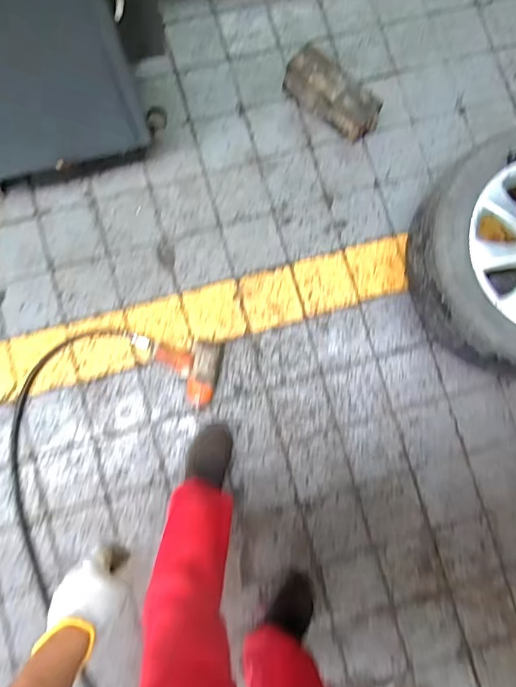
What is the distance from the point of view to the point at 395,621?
116.4 centimetres

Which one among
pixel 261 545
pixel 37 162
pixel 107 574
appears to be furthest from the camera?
pixel 261 545

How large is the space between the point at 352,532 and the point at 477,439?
412 millimetres

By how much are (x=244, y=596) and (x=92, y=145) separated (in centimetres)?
114.8

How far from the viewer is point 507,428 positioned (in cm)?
122.9

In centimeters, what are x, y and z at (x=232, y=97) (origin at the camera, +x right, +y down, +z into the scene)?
(-7.2, -69.0, 128.8)

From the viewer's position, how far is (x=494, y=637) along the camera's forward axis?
3.830ft

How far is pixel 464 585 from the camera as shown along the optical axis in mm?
1187

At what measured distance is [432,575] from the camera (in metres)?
1.188

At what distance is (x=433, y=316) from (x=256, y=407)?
49.8 centimetres

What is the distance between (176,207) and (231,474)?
0.725 metres

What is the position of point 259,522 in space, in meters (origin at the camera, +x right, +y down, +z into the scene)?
(0.004, 0.456, 1.172)

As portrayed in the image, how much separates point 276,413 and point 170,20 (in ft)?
3.726

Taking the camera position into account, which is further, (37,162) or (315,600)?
(315,600)

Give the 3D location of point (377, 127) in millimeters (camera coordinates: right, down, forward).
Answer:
(334, -605, 1286)

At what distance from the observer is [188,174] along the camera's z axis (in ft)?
4.109

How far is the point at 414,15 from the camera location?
1.329 metres

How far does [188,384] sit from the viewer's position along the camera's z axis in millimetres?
1155

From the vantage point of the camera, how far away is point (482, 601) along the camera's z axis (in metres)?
1.181

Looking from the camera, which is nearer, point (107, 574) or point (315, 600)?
point (107, 574)

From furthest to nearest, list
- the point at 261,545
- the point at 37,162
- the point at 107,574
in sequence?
the point at 261,545 → the point at 37,162 → the point at 107,574

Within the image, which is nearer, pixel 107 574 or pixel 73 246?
pixel 107 574

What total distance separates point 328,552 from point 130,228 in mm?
997
